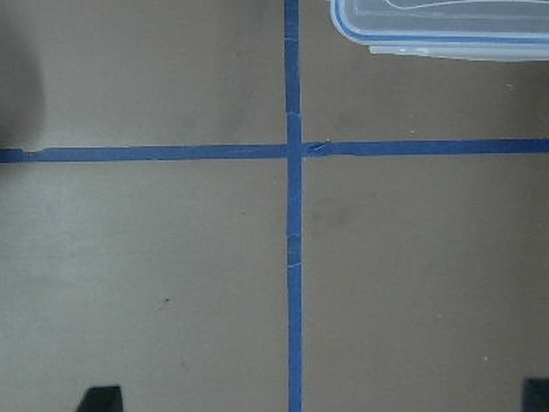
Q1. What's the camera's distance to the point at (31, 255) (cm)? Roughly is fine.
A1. 48 centimetres

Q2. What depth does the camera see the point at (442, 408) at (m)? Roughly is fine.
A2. 0.50 metres

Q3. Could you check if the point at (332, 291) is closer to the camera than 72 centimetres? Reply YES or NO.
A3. YES

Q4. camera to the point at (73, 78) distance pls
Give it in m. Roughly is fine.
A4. 0.44 metres

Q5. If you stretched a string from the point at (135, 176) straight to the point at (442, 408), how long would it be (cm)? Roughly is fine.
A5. 29 centimetres

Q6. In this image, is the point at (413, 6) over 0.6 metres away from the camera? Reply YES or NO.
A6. NO

